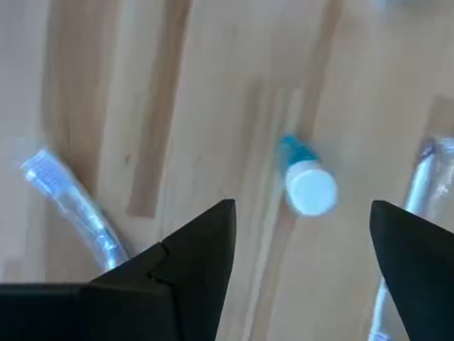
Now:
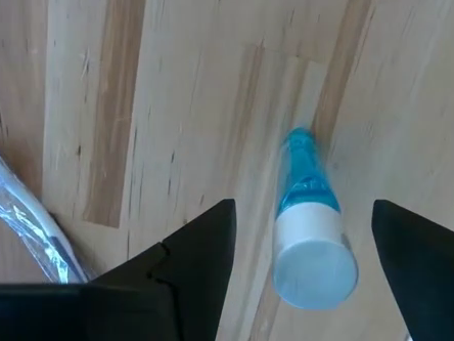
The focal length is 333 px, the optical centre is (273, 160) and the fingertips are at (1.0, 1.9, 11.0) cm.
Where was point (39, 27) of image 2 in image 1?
[106, 71]
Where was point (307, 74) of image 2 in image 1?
[291, 98]
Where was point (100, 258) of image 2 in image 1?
[139, 243]
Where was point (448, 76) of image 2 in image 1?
[380, 96]
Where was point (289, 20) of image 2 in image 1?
[277, 63]
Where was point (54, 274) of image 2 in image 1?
[103, 259]
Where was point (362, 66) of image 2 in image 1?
[327, 90]
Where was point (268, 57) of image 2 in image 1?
[264, 88]
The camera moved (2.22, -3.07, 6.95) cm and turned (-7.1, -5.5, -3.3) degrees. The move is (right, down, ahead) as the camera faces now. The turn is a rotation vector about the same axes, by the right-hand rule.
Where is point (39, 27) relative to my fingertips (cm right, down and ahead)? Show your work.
Match in image 1: (106, 71)
Lens distortion: small
With the camera's turn undone = (106, 71) rotated by (7.1, 5.5, 3.3) degrees = (145, 21)
Shift in x = 145 − 39 = 106 px
Pixels from centre = 145 − 273 = -128 px
Depth = (focal length × move right − pixels from centre × move ahead) / shift = (333 × 2.22 − (-128) × 6.95) / 106 = (739.26 − (-889.6)) / 106 = 1628.86 / 106 = 15.4 cm
Right of the camera ≈ -11.0 cm
Down from the camera ≈ -6.3 cm
Offset = (right, down, depth) − fingertips = (-11.0, -6.3, 15.4) − (1.0, 1.9, 11.0) = (-12.0, -8.2, 4.4) cm
If I closed now, would that point be between the fingertips? no
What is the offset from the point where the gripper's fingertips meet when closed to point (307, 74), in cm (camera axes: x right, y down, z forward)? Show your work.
Match in image 1: (291, 98)
Lens distortion: small
With the camera's turn undone = (291, 98) rotated by (7.1, 5.5, 3.3) degrees = (329, 55)
Shift in x = 329 − 307 = 22 px
Pixels from centre = 329 − 273 = 56 px
Depth = (focal length × move right − pixels from centre × move ahead) / shift = (333 × 2.22 − 56 × 6.95) / 22 = (739.26 − 389.2) / 22 = 350.06 / 22 = 15.9 cm
Right of the camera = (x − centre x) × depth / focal length = (307 − 273) × 15.9 / 333 = 1.6 cm
Down from the camera = (y − centre y) × depth / focal length = (74 − 160) × 15.9 / 333 = -4.1 cm
Offset = (right, down, depth) − fingertips = (1.6, -4.1, 15.9) − (1.0, 1.9, 11.0) = (0.6, -6.0, 4.9) cm
If I closed now, would that point be between the fingertips? no
